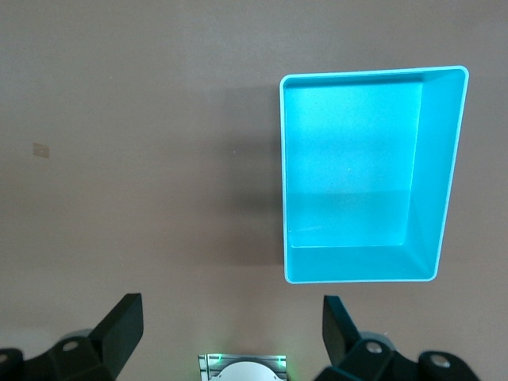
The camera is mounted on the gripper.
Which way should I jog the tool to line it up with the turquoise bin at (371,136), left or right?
right
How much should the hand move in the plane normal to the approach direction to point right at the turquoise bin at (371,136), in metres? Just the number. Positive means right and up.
[0.209, 0.111]
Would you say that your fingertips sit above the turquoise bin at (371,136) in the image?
no
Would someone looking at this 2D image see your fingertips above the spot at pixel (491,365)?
yes
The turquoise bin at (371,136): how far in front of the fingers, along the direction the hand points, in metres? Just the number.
0.368
